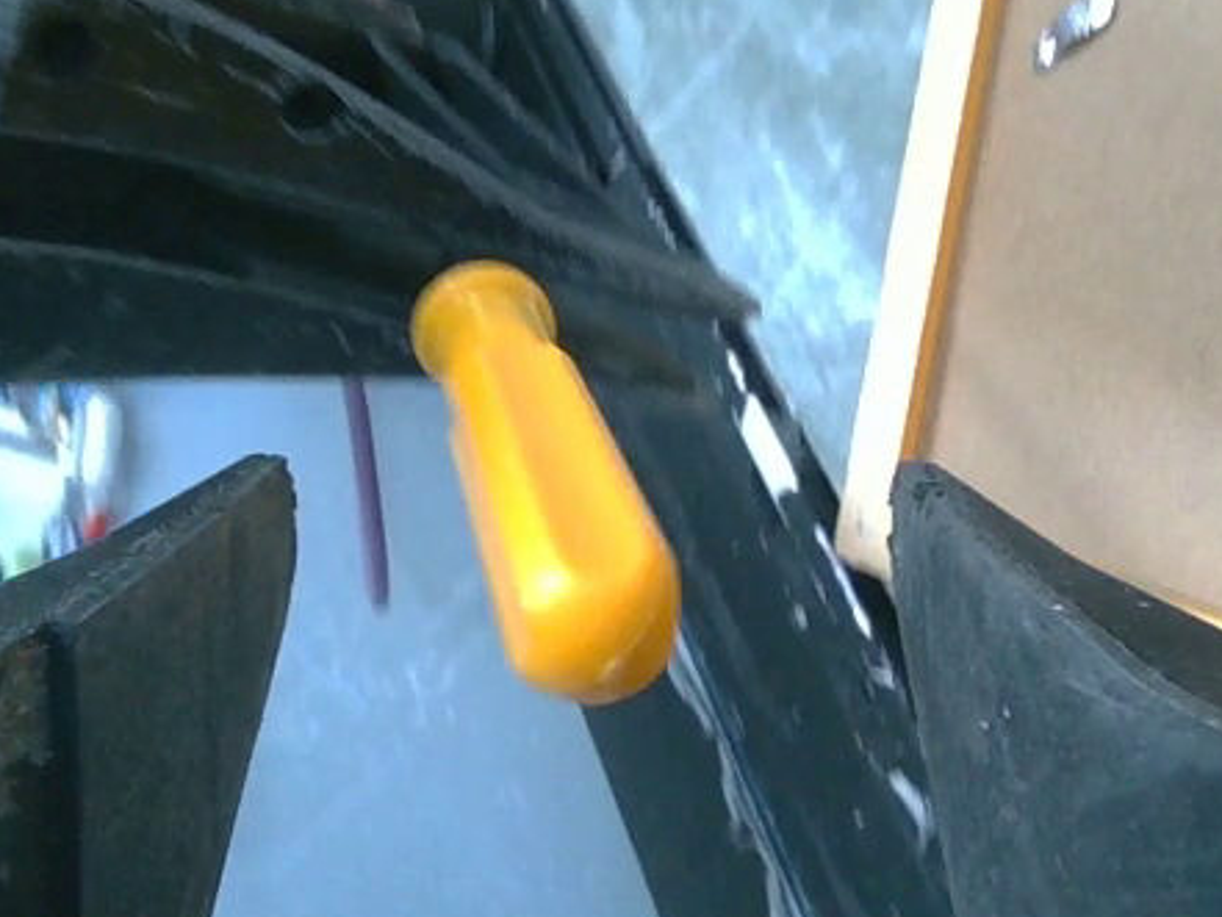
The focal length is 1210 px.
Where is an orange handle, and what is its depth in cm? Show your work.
Pixel: (569, 538)
Opposite edges: (468, 503), (622, 457)
Size in the image = √((622 − 468)² + (503 − 457)²) = 161 px
Physical size ≈ 1.6 cm
Depth = focal length × physical size ÷ size in the image = 1210 × 1.6 ÷ 161 = 12.0 cm
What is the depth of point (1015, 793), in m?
0.10
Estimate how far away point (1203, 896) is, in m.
0.06
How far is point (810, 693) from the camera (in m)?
0.33
